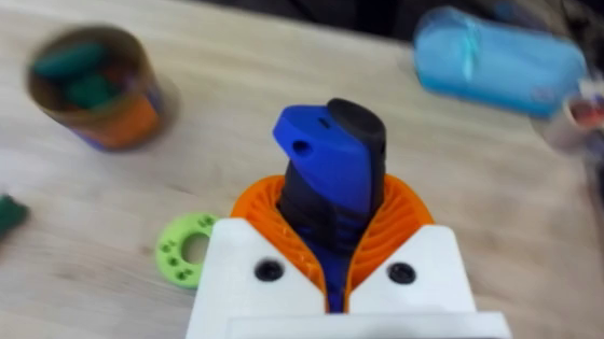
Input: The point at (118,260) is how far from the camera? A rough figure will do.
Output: Around 492 millimeters
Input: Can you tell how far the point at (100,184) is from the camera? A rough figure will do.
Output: Around 542 millimeters
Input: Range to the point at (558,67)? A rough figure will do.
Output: Around 547 millimeters
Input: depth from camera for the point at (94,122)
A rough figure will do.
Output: Around 478 millimeters
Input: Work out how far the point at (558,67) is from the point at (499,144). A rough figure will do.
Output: Around 134 millimeters
